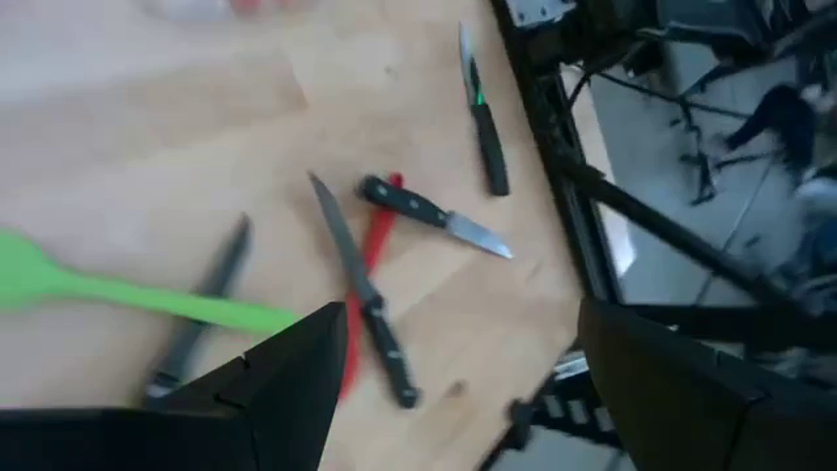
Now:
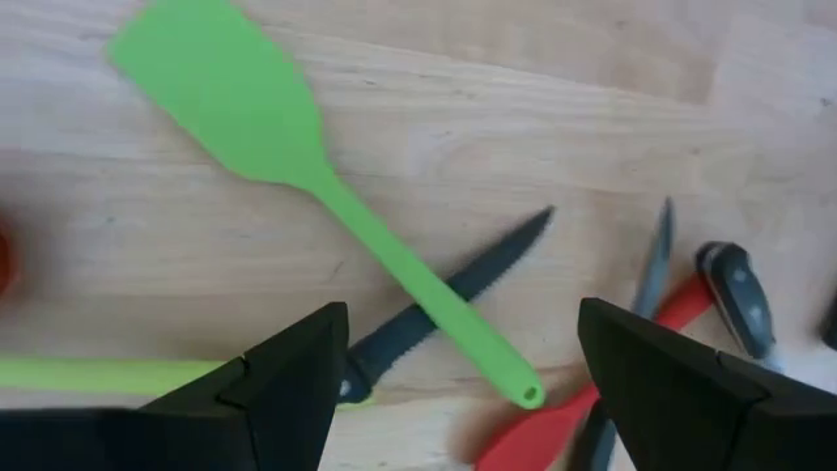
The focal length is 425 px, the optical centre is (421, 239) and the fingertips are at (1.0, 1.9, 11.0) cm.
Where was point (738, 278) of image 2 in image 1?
[382, 192]
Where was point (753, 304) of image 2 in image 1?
[410, 200]
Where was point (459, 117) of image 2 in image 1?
[144, 197]
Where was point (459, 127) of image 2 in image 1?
[148, 204]
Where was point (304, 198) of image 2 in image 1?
[61, 299]
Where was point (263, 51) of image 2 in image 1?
out of view
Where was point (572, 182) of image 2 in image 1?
[252, 192]
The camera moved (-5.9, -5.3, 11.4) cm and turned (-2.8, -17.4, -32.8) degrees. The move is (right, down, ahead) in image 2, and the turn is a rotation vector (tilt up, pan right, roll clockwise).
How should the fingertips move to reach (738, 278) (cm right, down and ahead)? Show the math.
Same point in image 1: (382, 192)
Lens distortion: small
Without the rotation = (382, 192) rotated by (2.8, 17.4, 32.8) degrees = (545, 193)
Parallax in x = 545 - 738 = -193 px
Pixels from centre = 545 - 421 = 124 px
Depth = (focal length * move right - pixels from centre * move ahead) / parallax = (425 * (-5.9) - 124 * 11.4) / (-193) = (-2507.5 - 1413.6) / (-193) = -3921.1 / (-193) = 20.3 cm
Right of the camera: about 15.3 cm
Down from the camera: about 1.8 cm
From the fingertips = (right, down, depth) - fingertips = (15.3, 1.8, 20.3) - (1.0, 1.9, 11.0) = (14.3, -0.1, 9.3) cm
Between the fingers? no
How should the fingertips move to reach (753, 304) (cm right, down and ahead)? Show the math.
Same point in image 1: (410, 200)
Lens distortion: small
Without the rotation = (410, 200) rotated by (2.8, 17.4, 32.8) degrees = (566, 215)
Parallax in x = 566 - 753 = -187 px
Pixels from centre = 566 - 421 = 145 px
Depth = (focal length * move right - pixels from centre * move ahead) / parallax = (425 * (-5.9) - 145 * 11.4) / (-187) = (-2507.5 - 1653) / (-187) = -4160.5 / (-187) = 22.2 cm
Right of the camera: about 17.6 cm
Down from the camera: about 3.4 cm
From the fingertips = (right, down, depth) - fingertips = (17.6, 3.4, 22.2) - (1.0, 1.9, 11.0) = (16.6, 1.5, 11.2) cm
Between the fingers? no
